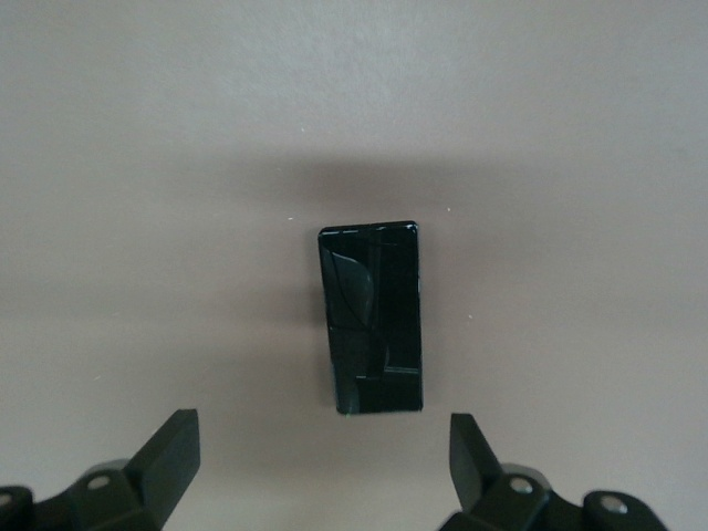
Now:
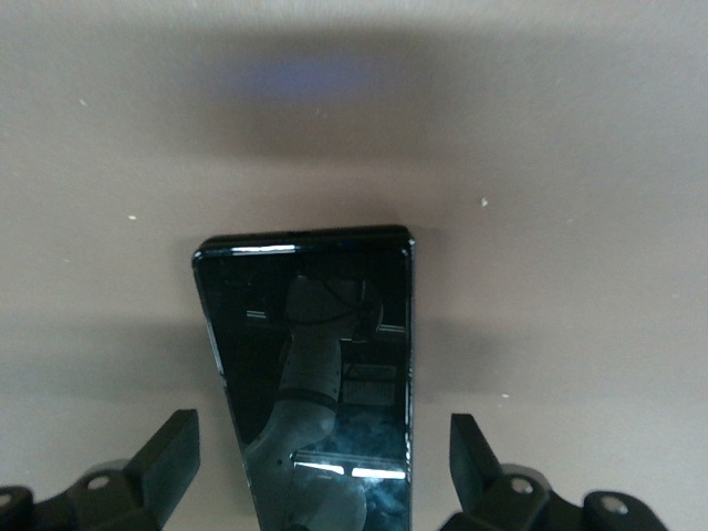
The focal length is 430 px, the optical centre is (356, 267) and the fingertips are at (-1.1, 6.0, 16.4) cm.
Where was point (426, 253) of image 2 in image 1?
[424, 237]
